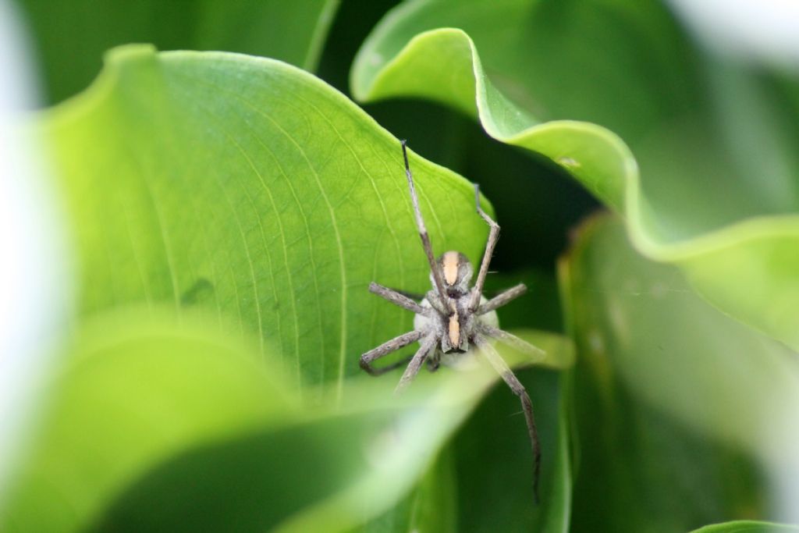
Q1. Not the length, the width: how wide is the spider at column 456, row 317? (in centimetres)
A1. 2.3 centimetres.

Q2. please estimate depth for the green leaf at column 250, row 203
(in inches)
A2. 4.6 inches.

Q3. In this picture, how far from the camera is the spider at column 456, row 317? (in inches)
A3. 6.0 inches.

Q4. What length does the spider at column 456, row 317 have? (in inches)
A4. 1.9 inches.

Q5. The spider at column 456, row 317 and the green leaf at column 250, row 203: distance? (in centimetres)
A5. 4.6 centimetres.

